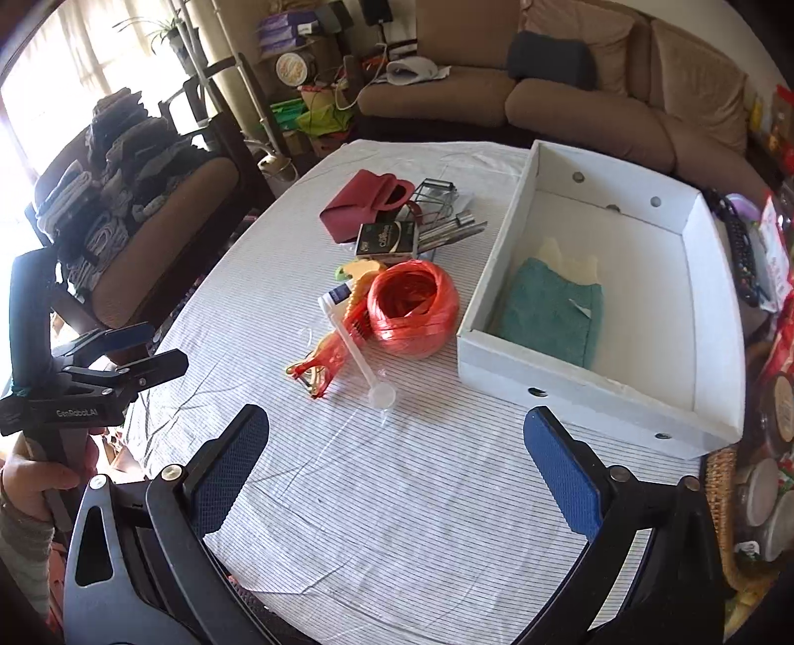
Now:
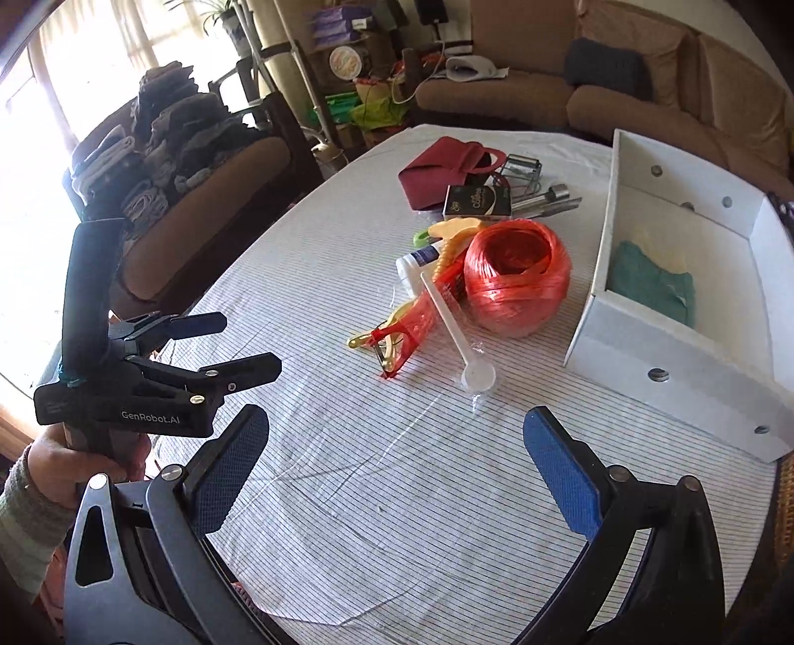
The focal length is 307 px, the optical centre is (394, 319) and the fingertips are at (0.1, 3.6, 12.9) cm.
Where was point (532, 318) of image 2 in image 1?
[425, 347]
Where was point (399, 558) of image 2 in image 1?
[336, 537]
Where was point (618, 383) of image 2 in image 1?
[507, 396]
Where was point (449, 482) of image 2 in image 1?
[367, 478]
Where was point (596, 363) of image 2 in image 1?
[483, 382]
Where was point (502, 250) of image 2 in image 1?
[400, 288]
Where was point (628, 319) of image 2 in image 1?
[492, 355]
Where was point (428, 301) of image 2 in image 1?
[339, 338]
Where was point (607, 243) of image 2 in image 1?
[485, 283]
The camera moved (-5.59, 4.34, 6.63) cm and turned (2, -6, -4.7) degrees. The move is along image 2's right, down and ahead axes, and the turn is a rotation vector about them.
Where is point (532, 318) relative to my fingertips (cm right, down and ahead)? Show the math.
Same point in image 1: (425, 347)
Lens distortion: too large to triangulate
Estimated depth: about 23.1 cm
Right of the camera: about 11.2 cm
Down from the camera: about -0.1 cm
Offset = (right, down, depth) - fingertips = (11.2, -0.1, 23.1) - (0.1, 3.6, 12.9) = (11.1, -3.7, 10.2) cm
Between the fingers? no
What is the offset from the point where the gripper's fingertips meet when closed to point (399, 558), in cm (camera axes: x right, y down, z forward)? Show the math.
Same point in image 1: (336, 537)
Lens distortion: too large to triangulate
Estimated depth: about 18.8 cm
Right of the camera: about 0.4 cm
Down from the camera: about 18.8 cm
Offset = (right, down, depth) - fingertips = (0.4, 18.8, 18.8) - (0.1, 3.6, 12.9) = (0.3, 15.2, 5.9) cm
Between the fingers? no
